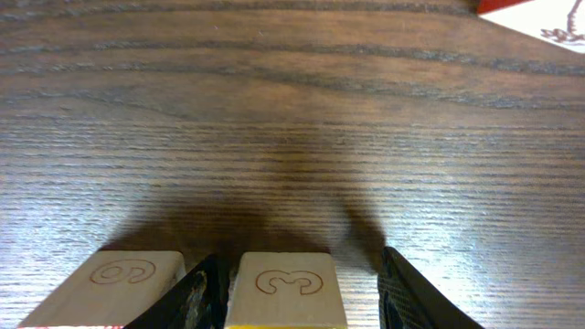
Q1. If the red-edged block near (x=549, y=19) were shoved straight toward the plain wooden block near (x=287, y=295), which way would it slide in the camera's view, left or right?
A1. left

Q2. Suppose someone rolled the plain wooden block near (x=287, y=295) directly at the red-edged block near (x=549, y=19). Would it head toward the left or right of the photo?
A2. right

